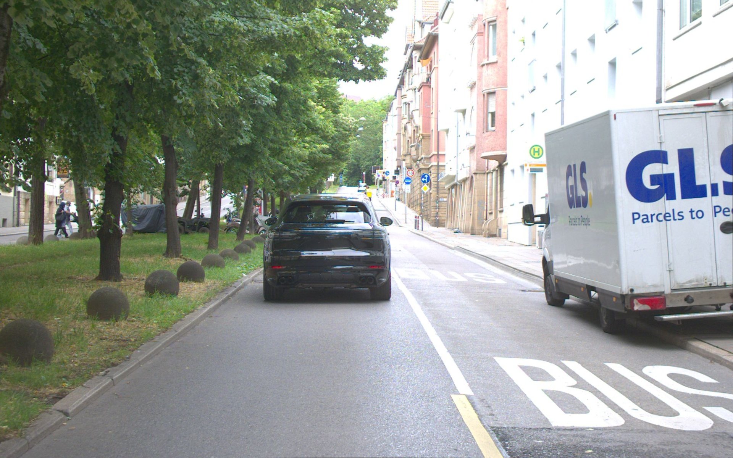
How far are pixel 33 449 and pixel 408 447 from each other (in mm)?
2409

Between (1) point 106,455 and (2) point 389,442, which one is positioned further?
(2) point 389,442

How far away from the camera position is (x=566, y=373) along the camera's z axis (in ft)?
41.6

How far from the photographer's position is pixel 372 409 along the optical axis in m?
10.1

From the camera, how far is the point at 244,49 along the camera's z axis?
64.8 ft

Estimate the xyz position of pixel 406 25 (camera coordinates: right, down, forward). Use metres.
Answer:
(1.15, -5.33, 35.27)

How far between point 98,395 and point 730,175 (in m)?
8.15

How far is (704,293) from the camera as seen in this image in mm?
14910

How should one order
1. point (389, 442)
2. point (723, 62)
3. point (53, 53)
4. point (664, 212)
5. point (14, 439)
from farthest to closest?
point (723, 62)
point (53, 53)
point (664, 212)
point (389, 442)
point (14, 439)

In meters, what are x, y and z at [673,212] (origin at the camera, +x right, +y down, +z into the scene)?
(3.52, -0.14, 14.90)

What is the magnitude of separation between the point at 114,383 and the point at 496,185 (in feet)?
184

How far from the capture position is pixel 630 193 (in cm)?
1491

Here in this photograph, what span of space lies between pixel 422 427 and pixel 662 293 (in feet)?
21.0

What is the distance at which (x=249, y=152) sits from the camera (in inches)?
1428

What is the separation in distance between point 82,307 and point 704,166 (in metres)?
7.67

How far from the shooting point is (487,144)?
66.3 m

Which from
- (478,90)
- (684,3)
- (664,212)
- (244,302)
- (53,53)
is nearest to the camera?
(664,212)

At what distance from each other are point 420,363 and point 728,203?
437 cm

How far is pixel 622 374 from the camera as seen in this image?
12839 mm

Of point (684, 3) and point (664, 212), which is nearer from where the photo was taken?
point (664, 212)

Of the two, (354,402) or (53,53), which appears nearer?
(354,402)

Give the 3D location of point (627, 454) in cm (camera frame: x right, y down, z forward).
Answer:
(170, 148, 845)

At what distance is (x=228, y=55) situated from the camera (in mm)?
19643
